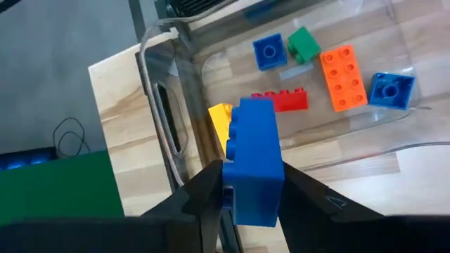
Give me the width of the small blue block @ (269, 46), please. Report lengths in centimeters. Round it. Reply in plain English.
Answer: To fit around the small blue block @ (269, 46), the fingers should spread 3 centimeters.
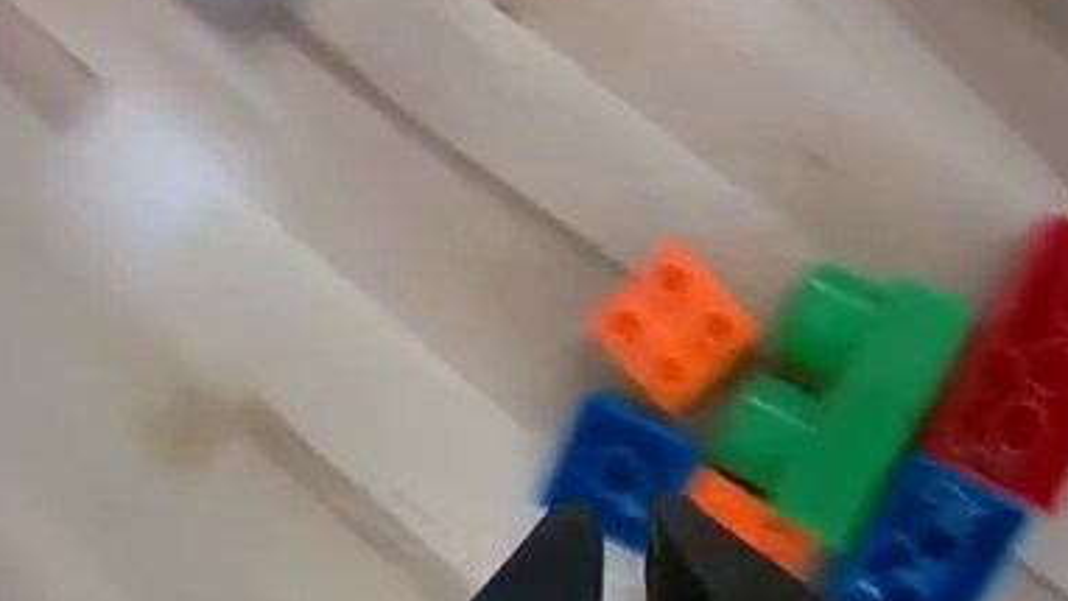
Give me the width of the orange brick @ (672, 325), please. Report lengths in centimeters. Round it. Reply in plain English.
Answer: To fit around the orange brick @ (672, 325), the fingers should spread 3 centimeters.
